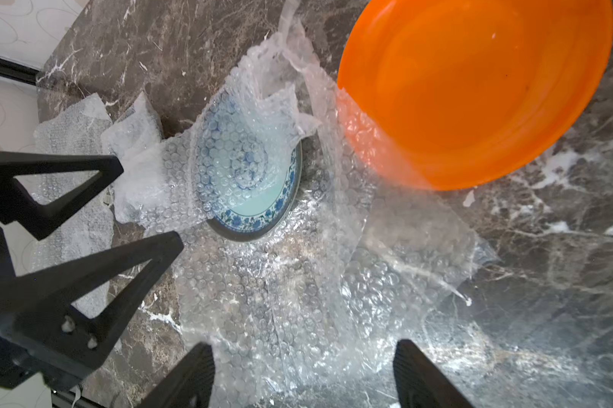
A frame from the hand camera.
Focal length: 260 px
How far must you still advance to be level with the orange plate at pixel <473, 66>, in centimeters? 13.0 cm
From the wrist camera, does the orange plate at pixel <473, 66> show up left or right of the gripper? right
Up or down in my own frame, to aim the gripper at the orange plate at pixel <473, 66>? up
